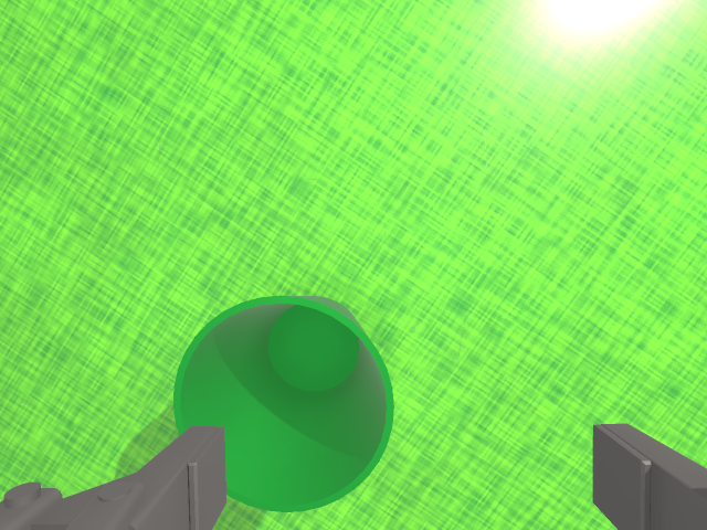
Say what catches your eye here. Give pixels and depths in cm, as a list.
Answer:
- cup (288, 400): 23.0 cm

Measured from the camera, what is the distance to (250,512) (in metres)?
0.255

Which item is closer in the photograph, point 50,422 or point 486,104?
point 486,104

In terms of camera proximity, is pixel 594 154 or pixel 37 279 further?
pixel 37 279

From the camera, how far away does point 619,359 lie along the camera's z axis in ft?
0.781

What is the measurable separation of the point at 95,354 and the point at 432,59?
281 mm

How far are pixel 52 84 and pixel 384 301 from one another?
24.7 cm

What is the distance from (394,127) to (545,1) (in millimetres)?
111

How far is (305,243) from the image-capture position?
24.1 centimetres

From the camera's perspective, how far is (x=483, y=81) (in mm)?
230

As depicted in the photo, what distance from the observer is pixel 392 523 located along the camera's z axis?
25.2cm

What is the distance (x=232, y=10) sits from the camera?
234 millimetres

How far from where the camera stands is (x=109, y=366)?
25.2 centimetres

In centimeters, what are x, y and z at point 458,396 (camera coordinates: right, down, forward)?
(6.6, 8.3, 24.4)

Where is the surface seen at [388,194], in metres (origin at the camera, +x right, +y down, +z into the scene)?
(0.021, -0.043, 0.237)

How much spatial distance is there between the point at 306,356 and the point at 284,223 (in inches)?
3.29

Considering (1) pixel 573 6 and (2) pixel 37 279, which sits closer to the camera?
(1) pixel 573 6

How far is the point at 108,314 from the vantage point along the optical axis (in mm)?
250
